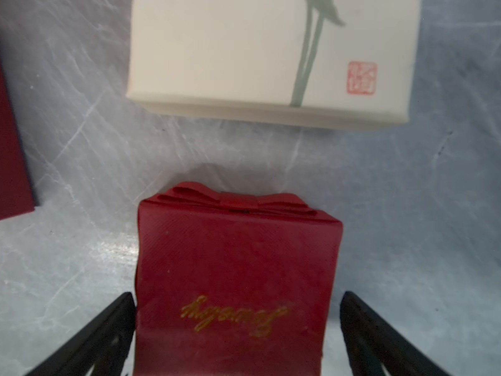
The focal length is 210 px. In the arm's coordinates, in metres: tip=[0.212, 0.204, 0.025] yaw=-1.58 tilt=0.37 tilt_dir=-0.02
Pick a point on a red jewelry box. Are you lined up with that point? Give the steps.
Red jewelry box: at (238, 256)
Spot straight below the gripper: (238, 303)
Offset right in the image: about 0.000 m
Offset up in the image: about 0.023 m
Image right, in the arm's axes = (cos(yaw), sin(yaw)) = (cos(-1.58), sin(-1.58)) = (-0.009, -1.000)
Image up, in the arm's axes = (-sin(yaw), cos(yaw)) = (1.000, -0.009)
Move = offset right * image right + offset up * image up = 0.000 * (-0.009, -1.000) + 0.023 * (1.000, -0.009) = (0.023, 0.000) m
New position = tip + move = (0.212, 0.204) + (0.023, 0.000) = (0.235, 0.204) m
Distance to move = sqrt(0.023^2 + 0.000^2) = 0.023 m
Lined up (within 0.02 m)? 0.023 >= 0.02, so no
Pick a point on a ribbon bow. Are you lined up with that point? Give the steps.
Ribbon bow: at (192, 193)
Spot straight below the gripper: (238, 303)
Offset right in the image: about -0.020 m
Offset up in the image: about 0.046 m
Image right, in the arm's axes = (cos(yaw), sin(yaw)) = (cos(-1.58), sin(-1.58)) = (-0.009, -1.000)
Image up, in the arm's axes = (-sin(yaw), cos(yaw)) = (1.000, -0.009)
Move = offset right * image right + offset up * image up = -0.020 * (-0.009, -1.000) + 0.046 * (1.000, -0.009) = (0.046, 0.020) m
New position = tip + move = (0.212, 0.204) + (0.046, 0.020) = (0.258, 0.224) m
Distance to move = sqrt(0.046^2 + 0.020^2) = 0.050 m
Lined up (within 0.02 m)? 0.050 >= 0.02, so no
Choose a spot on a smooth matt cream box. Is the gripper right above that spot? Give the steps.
Smooth matt cream box: at (309, 63)
Spot straight below the gripper: (238, 303)
Offset right in the image: about 0.021 m
Offset up in the image: about 0.086 m
Image right, in the arm's axes = (cos(yaw), sin(yaw)) = (cos(-1.58), sin(-1.58)) = (-0.009, -1.000)
Image up, in the arm's axes = (-sin(yaw), cos(yaw)) = (1.000, -0.009)
Move = offset right * image right + offset up * image up = 0.021 * (-0.009, -1.000) + 0.086 * (1.000, -0.009) = (0.086, -0.022) m
New position = tip + move = (0.212, 0.204) + (0.086, -0.022) = (0.298, 0.182) m
Distance to move = sqrt(0.086^2 + (-0.022)^2) = 0.089 m
Lined up (within 0.02 m)? 0.089 >= 0.02, so no
